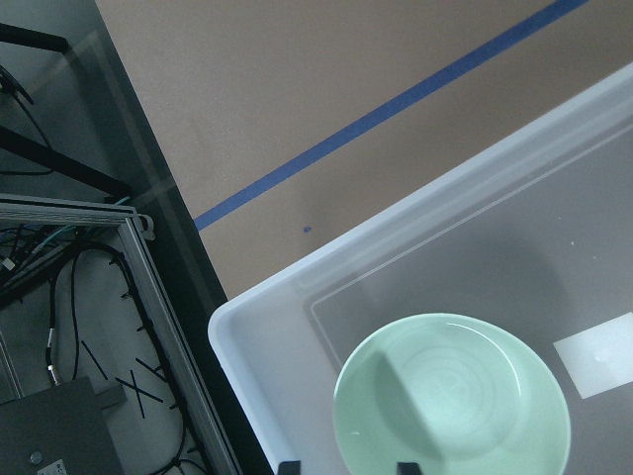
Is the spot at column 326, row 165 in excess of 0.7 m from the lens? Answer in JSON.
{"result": false}
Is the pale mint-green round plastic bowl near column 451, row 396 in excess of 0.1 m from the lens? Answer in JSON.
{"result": true}
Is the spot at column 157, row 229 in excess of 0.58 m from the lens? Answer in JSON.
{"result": true}
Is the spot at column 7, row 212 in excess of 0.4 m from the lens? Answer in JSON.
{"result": true}
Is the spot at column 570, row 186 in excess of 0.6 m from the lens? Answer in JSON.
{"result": false}
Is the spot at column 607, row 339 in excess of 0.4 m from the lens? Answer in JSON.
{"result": false}
